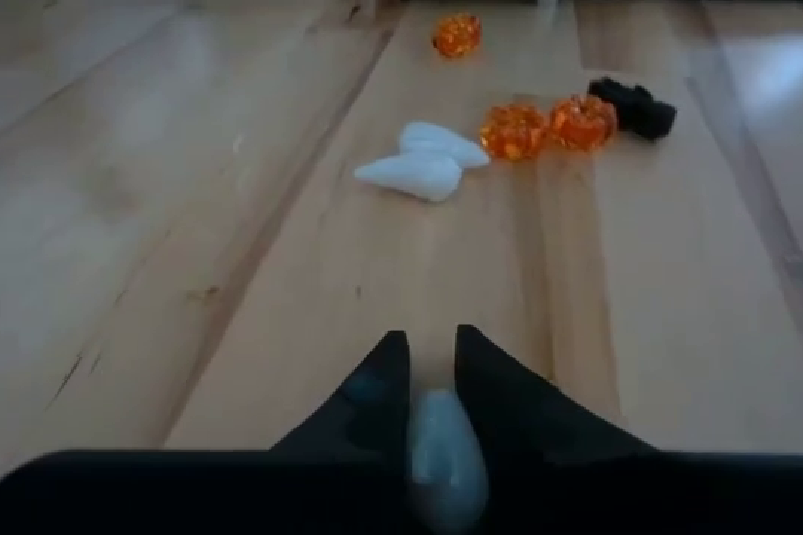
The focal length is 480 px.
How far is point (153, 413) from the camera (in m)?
0.095
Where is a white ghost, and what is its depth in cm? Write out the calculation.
Location: (424, 135)
Edge pixels: (402, 133), (488, 157)
Span in the image = sqrt((488 - 402)^2 + (157 - 133)^2) = 89 px
Actual span ≈ 2.7 cm
Distance = focal length * actual span / span in the image = 480 * 2.7 / 89 = 14.6 cm
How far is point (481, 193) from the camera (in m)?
0.138
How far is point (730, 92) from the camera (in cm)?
17.7
